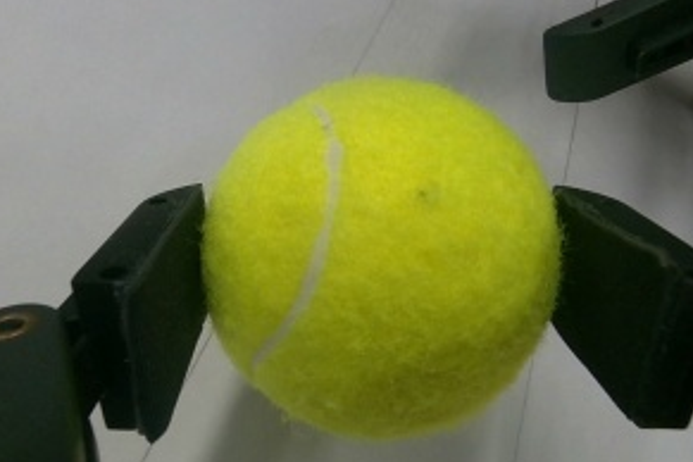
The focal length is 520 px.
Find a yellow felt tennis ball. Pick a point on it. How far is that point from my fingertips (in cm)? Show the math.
Where the fingertips would meet: at (365, 244), depth ≈ 10.8 cm
Yellow felt tennis ball: at (382, 236), depth ≈ 6.3 cm
Ahead = object depth - fingertip depth = 6.3 - 10.8 = -4.5 cm
Right of the fingertips ≈ 0.0 cm
Down from the fingertips ≈ 0.1 cm
Distance = sqrt(ahead^2 + right^2 + down^2) = sqrt((-4.5)^2 + 0.0^2 + 0.1^2) = 4.5 cm
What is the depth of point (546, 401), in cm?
15.4
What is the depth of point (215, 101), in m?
0.19
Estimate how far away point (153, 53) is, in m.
0.20
